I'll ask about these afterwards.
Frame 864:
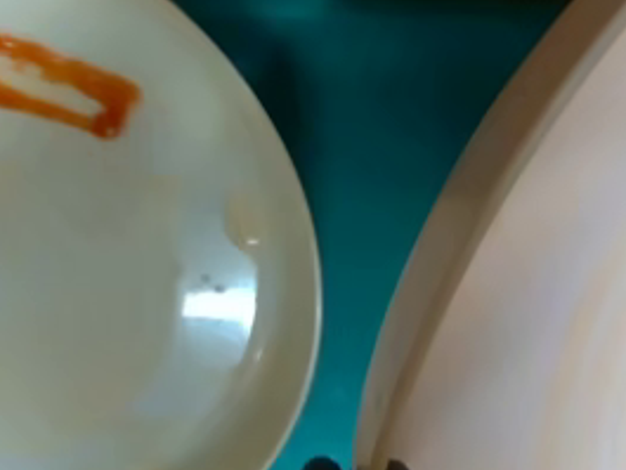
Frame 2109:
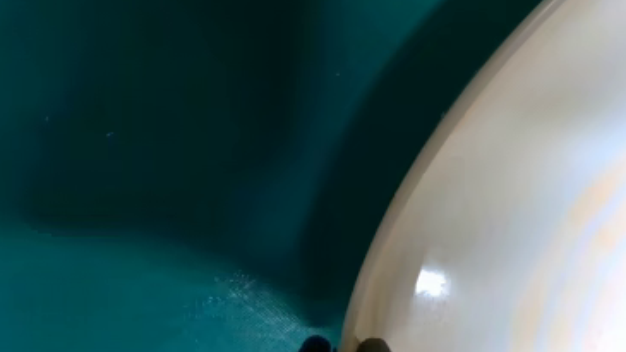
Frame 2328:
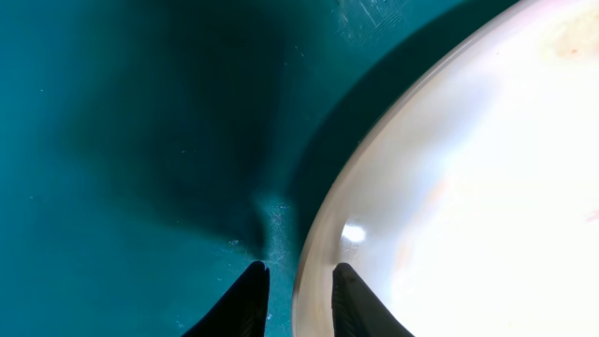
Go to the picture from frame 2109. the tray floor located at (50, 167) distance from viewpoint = 9.0 centimetres
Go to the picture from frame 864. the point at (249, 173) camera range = 19.4 centimetres
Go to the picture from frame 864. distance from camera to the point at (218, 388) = 21.9 centimetres
